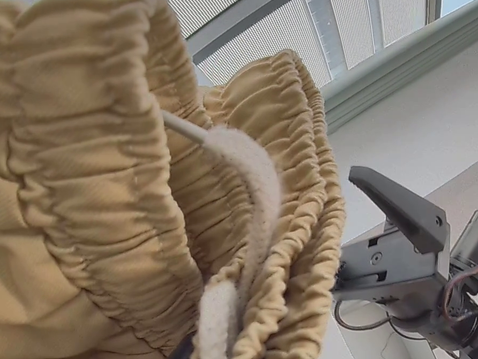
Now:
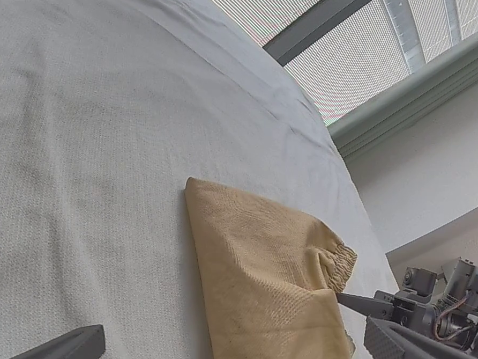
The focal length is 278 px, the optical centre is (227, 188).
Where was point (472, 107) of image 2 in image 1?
[394, 113]
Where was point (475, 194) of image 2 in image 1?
hidden
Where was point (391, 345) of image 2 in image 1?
on the gripper
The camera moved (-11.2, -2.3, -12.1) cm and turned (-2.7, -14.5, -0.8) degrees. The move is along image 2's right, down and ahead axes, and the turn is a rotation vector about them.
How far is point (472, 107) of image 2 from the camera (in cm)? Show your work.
In image 1: (394, 113)
Lens distortion: too large to triangulate
Depth by eye ≈ 155.1 cm
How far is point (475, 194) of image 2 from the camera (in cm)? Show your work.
In image 1: hidden, so can't triangulate
Depth by eye ≈ 148.0 cm
